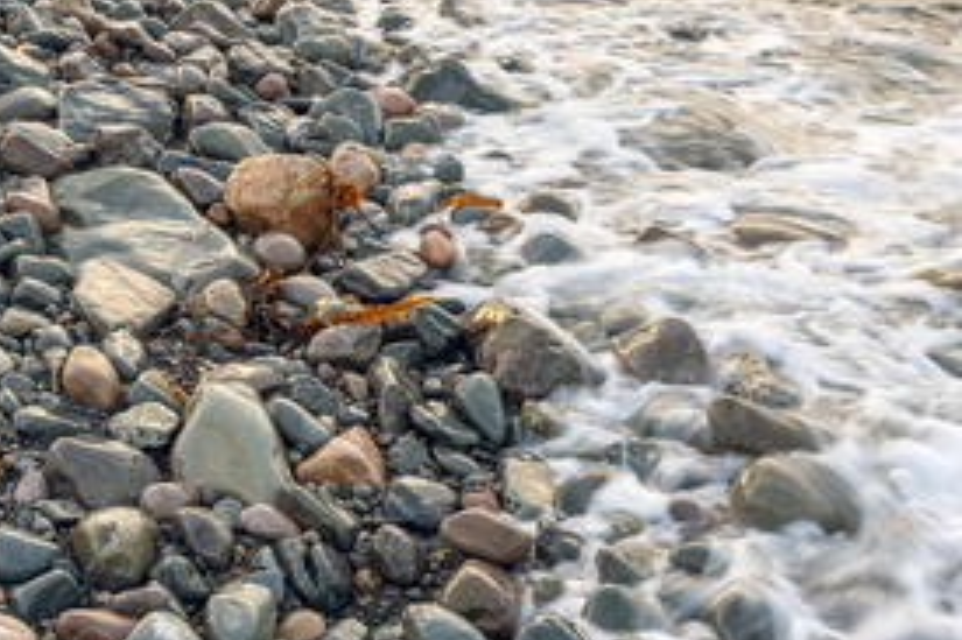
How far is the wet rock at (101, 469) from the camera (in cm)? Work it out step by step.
Endpoints: (45, 466), (158, 479)
Actual span ~ 23.1 cm
Span in the image = sqrt((158 - 45)**2 + (479 - 466)**2) = 114 px
Focal length ~ 1200 px
Depth = focal length * actual span / span in the image = 1200 * 23.1 / 114 = 243.2 cm
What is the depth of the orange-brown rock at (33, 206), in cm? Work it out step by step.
Endpoints: (42, 178), (42, 232)
Actual span ~ 15.0 cm
Span in the image = 232 - 178 = 54 px
Depth = focal length * actual span / span in the image = 1200 * 15.0 / 54 = 333.3 cm
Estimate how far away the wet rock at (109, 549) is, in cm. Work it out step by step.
Endpoints: (71, 549), (157, 549)
Actual span ~ 16.3 cm
Span in the image = 157 - 71 = 86 px
Depth = focal length * actual span / span in the image = 1200 * 16.3 / 86 = 227.4 cm
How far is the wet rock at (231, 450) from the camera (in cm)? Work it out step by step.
Endpoints: (241, 384), (242, 502)
Actual span ~ 25.1 cm
Span in the image = sqrt((242 - 241)**2 + (502 - 384)**2) = 118 px
Depth = focal length * actual span / span in the image = 1200 * 25.1 / 118 = 255.3 cm
